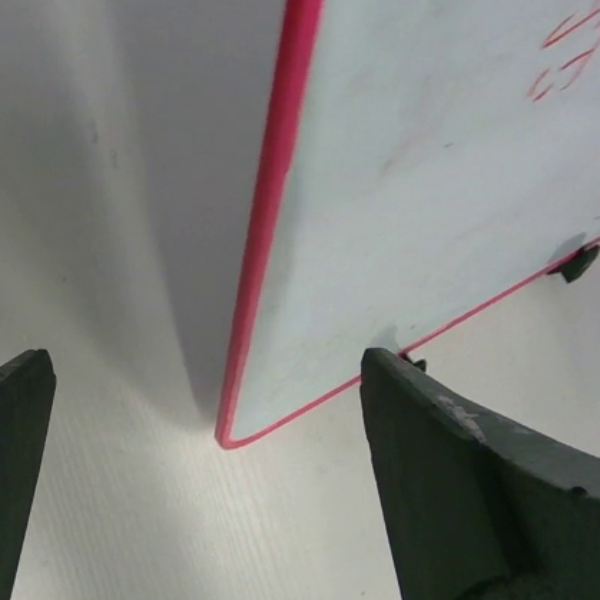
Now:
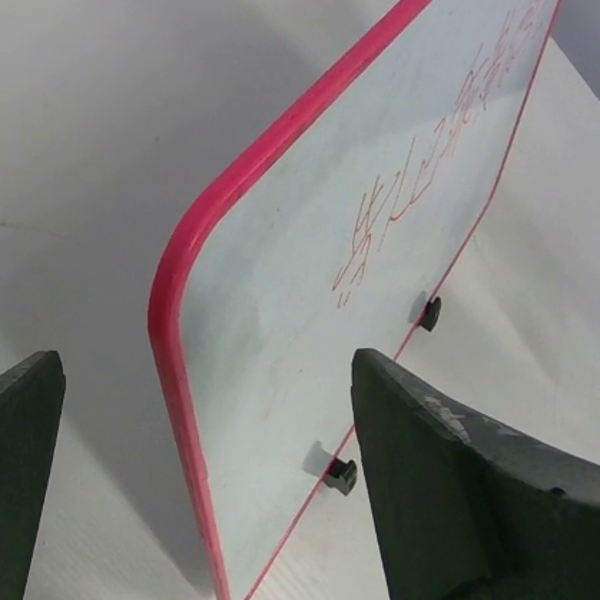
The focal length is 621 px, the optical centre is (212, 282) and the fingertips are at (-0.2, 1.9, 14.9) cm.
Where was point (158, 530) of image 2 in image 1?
[187, 335]
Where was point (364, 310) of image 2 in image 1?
[544, 148]
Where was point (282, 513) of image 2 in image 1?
[317, 382]
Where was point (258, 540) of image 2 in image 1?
[286, 389]
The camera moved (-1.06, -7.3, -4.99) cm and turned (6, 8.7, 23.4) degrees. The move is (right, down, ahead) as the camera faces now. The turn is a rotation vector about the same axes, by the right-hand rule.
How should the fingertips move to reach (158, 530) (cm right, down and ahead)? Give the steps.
In image 1: (187, 335)
Lens distortion: small
Without the rotation = (187, 335) rotated by (-6, -8.7, -23.4) degrees = (130, 426)
Shift in y = 426 − 530 = -104 px
Pixels from centre = 426 − 282 = 144 px
Depth = (focal length × move down − pixels from centre × move ahead) / shift = (621 × (-7.3) − 144 × (-4.99)) / (-104) = (-4533.3 − (-718.56)) / (-104) = -3814.74 / (-104) = 36.7 cm
Right of the camera = (x − centre x) × depth / focal length = (158 − 212) × 36.7 / 621 = -3.2 cm
Down from the camera = (y − centre y) × depth / focal length = (530 − 282) × 36.7 / 621 = 14.7 cm
From the fingertips = (right, down, depth) − fingertips = (-3.2, 14.7, 36.7) − (-0.2, 1.9, 14.9) = (-3.0, 12.8, 21.8) cm
Is that point where the fingertips would close? no
